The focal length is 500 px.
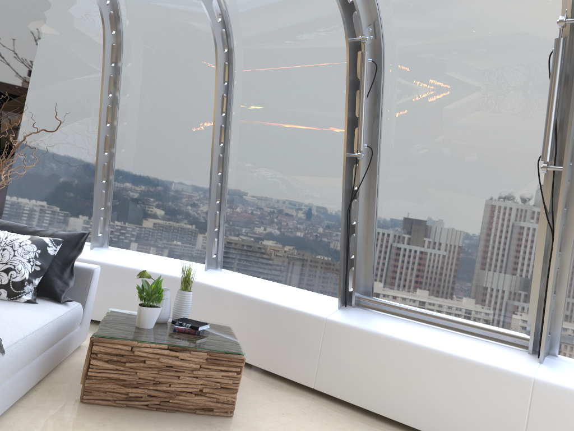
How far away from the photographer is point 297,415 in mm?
3507

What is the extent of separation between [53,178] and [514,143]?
4.53 meters

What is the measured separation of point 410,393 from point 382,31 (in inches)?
107

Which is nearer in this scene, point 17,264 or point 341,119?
point 17,264

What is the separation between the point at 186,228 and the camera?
5.37 metres

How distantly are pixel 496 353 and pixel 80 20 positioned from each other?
4.72 metres

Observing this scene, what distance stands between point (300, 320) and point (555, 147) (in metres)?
2.29

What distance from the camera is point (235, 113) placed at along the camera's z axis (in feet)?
16.3

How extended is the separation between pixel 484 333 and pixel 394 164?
146cm

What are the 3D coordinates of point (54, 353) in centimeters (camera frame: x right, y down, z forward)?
(-157, 93, 335)

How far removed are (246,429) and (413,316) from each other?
1.62 m

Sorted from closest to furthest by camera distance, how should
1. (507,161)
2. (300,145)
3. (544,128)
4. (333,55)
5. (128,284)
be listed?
(544,128)
(507,161)
(333,55)
(300,145)
(128,284)

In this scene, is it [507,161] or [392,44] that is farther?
[392,44]

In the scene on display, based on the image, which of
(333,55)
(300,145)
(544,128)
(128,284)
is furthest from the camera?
(128,284)

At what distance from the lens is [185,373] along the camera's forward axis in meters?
3.15

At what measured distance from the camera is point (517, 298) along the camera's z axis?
3639 millimetres

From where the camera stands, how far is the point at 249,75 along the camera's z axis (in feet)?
15.7

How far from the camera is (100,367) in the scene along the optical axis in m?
3.05

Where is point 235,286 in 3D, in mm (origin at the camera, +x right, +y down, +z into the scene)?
(-487, 673, 4716)

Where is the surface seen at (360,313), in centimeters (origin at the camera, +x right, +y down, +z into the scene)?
(60, 81, 409)

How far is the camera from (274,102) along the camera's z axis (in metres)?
4.66

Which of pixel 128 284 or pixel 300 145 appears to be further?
pixel 128 284

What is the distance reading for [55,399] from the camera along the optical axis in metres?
3.02
